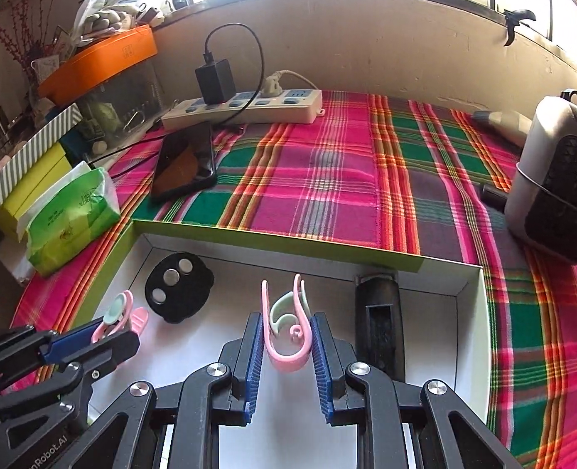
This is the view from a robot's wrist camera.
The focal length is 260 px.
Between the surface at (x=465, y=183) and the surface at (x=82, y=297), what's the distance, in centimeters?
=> 38.7
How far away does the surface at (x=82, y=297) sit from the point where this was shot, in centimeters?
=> 17.5
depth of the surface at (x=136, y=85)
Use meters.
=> 0.389
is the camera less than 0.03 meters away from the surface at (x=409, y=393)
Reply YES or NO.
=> NO
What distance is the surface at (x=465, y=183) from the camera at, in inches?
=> 8.3
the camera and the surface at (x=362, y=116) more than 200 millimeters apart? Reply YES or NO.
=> YES
